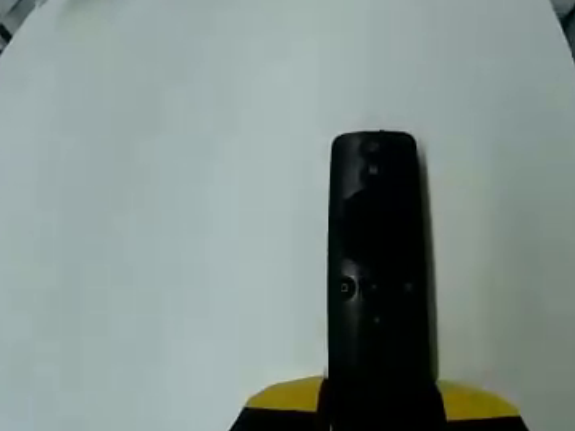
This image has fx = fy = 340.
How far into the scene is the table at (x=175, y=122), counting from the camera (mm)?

202 millimeters

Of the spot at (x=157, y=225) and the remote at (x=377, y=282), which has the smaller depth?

the remote at (x=377, y=282)

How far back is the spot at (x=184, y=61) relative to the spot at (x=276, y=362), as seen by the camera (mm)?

87 millimeters

